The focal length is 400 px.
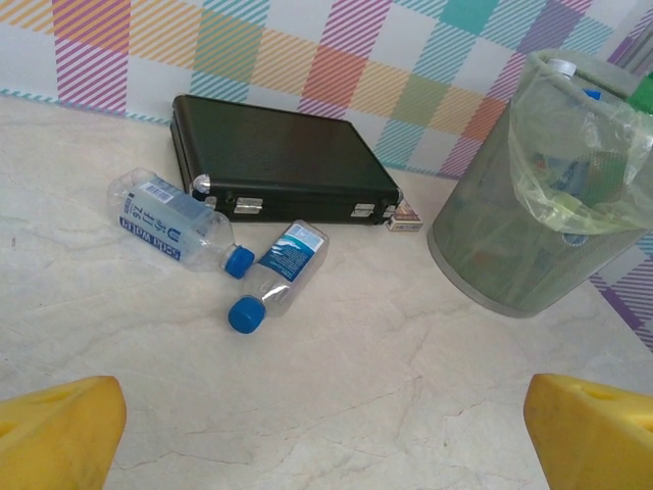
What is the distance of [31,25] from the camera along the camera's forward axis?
50.4cm

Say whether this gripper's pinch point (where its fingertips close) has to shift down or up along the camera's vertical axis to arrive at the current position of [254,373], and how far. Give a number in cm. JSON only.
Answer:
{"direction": "down", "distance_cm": 8.3}

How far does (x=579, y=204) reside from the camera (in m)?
0.431

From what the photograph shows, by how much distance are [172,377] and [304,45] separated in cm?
50.5

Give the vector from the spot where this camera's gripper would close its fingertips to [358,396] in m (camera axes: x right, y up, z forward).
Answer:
(0.037, -0.113, 0.301)

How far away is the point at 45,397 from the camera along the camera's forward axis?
79 mm

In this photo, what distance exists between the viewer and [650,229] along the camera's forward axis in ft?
1.407

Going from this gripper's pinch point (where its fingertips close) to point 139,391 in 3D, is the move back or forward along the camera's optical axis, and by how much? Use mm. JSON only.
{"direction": "forward", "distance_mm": 231}

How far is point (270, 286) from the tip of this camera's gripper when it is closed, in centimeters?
30.0

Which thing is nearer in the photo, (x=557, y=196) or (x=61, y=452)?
(x=61, y=452)

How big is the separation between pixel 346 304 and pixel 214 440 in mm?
213

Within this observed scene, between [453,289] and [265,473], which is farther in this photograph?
[453,289]

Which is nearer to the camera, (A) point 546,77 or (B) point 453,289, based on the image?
(A) point 546,77

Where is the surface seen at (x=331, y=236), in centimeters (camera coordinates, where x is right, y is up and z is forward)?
(1.5, 1.4, 55.7)

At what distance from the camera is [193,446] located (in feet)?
1.017

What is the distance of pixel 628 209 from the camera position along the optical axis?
406 mm

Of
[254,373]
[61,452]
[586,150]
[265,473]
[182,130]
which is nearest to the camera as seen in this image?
[61,452]

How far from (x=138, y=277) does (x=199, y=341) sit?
0.308ft

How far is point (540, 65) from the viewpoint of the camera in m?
0.443

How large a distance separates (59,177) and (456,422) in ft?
1.688

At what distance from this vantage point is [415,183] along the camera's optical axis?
77.1cm

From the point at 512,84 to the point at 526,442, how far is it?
0.629 m

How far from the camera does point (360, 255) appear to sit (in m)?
0.551

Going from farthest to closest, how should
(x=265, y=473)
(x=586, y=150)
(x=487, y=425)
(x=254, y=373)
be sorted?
(x=487, y=425)
(x=586, y=150)
(x=254, y=373)
(x=265, y=473)

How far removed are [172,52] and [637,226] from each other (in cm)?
62.1

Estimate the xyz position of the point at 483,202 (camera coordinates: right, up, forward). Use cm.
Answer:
(21.2, 5.7, 52.1)

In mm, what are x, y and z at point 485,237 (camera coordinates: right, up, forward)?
(215, 12, 523)
